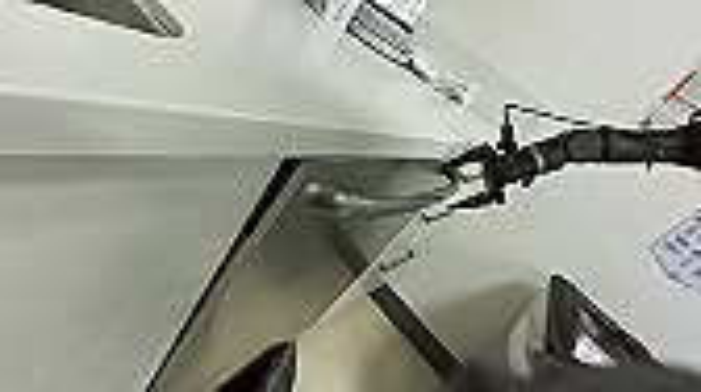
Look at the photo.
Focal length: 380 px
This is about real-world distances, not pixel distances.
As the crow flies, the spot at pixel (335, 339) to the spot at pixel (657, 373) is 130 cm.
Between the spot at pixel (335, 339) and the spot at pixel (657, 373), the one more in the foreground is the spot at pixel (657, 373).
Ranking the spot at pixel (469, 43) and the spot at pixel (360, 273) by depth, the farther comes out as the spot at pixel (469, 43).
